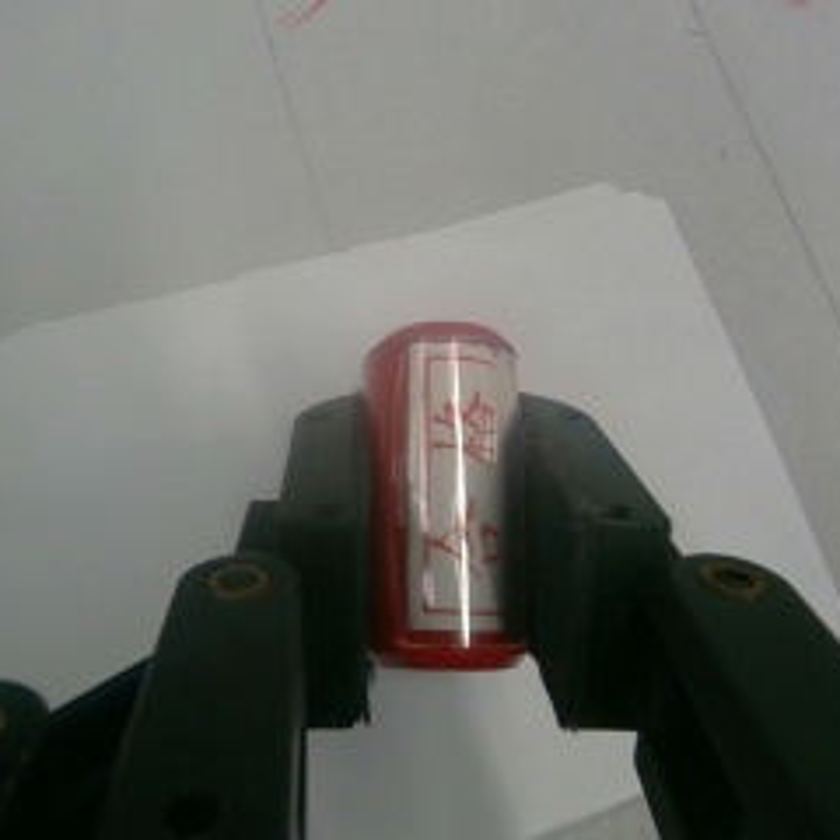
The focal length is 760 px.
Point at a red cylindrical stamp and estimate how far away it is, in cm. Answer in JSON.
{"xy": [439, 369], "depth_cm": 9.6}
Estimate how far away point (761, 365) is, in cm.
14.3
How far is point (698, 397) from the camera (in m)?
0.140
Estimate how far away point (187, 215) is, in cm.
14.5
